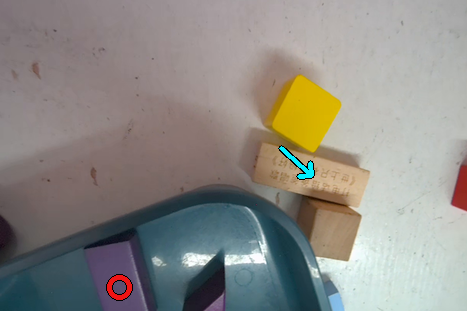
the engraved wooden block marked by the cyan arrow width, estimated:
1.0 inches.
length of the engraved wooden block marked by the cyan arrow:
2.9 inches.
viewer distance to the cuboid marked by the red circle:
6.7 inches.
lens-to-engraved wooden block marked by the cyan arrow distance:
6.5 inches.
